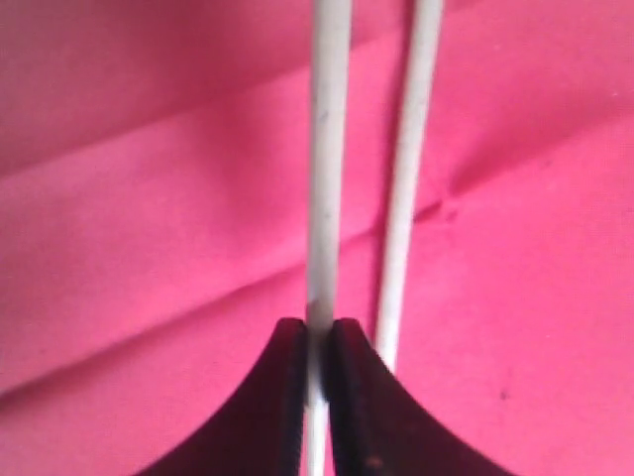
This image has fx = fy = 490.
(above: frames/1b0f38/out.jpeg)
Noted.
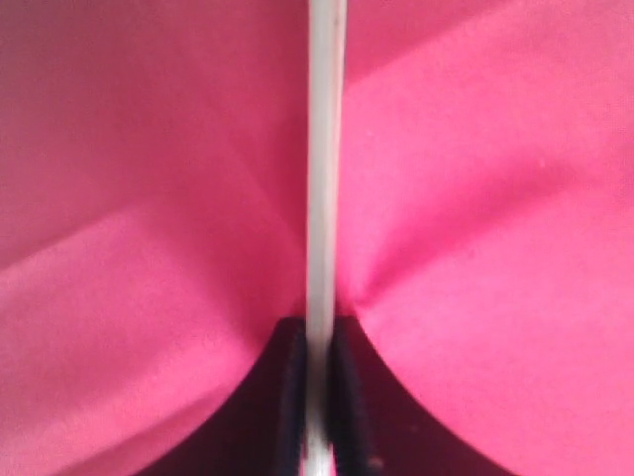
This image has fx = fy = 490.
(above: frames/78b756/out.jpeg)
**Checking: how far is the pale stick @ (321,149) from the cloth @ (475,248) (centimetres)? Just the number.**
4

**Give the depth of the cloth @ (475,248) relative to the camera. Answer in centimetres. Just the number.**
12

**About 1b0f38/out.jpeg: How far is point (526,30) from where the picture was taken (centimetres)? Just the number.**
13

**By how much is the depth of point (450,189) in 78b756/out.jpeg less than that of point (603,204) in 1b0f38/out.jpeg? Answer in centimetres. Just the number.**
4

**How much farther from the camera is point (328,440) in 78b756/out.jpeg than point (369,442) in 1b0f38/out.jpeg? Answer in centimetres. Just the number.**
2

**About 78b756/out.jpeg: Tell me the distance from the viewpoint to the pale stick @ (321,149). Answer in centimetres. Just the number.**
11

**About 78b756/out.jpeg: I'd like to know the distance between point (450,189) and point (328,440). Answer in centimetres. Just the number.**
6

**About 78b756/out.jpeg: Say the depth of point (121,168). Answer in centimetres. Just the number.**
11

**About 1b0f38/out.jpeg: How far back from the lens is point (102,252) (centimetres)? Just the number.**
13

